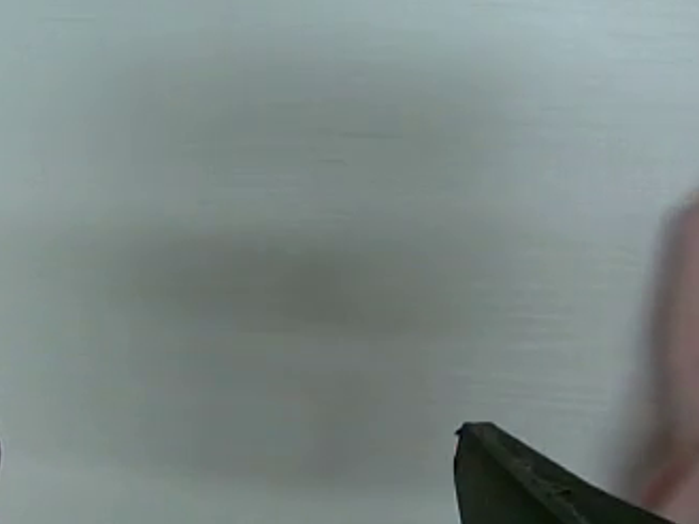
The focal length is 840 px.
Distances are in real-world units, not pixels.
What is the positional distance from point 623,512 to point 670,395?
184 mm

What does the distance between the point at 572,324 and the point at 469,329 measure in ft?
0.10

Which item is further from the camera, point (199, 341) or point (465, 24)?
point (199, 341)

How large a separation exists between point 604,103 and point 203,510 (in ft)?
0.63

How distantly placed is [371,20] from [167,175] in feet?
0.25

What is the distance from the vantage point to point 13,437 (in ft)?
0.98

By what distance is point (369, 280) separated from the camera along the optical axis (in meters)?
0.27

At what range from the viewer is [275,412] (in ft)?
0.94

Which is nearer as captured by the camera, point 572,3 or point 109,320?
point 572,3

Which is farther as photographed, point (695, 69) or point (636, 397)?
point (636, 397)

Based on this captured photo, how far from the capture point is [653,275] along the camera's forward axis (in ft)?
0.86

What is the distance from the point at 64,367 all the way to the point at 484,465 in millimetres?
198

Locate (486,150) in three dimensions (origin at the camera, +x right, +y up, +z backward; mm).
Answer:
(39, 32, -255)

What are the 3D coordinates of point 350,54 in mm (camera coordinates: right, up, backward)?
(0, 59, -249)

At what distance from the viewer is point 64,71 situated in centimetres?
25.7

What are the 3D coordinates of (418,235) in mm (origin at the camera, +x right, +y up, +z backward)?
(21, 8, -264)

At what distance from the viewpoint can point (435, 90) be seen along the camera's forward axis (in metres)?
0.25

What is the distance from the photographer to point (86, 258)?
0.900ft

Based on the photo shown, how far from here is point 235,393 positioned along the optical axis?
11.23 inches

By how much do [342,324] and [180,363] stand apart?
0.06 metres

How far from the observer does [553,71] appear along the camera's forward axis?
0.25m
